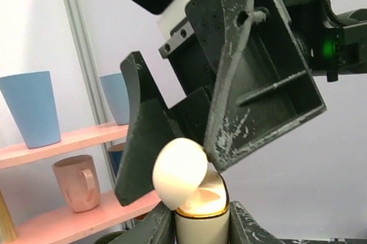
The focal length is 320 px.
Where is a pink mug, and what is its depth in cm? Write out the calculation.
Position in the image: (77, 183)
Opposite edges: (60, 189), (97, 179)
Size in the image = √((97 − 60)² + (189 − 179)²) = 38 px
Real size ≈ 8.1 cm
Depth = focal length × real size / size in the image = 320 × 8.1 / 38 = 68.2 cm
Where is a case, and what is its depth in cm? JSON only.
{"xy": [202, 232], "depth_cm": 11.9}
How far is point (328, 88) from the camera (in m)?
0.744
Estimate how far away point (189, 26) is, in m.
0.222
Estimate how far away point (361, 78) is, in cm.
71.8
